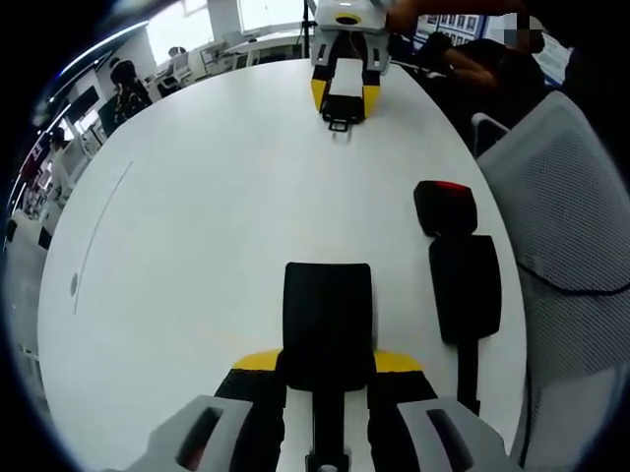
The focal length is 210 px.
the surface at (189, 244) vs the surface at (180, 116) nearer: the surface at (189, 244)
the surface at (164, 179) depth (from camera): 19.9 cm
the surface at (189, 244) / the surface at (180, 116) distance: 35.0 cm
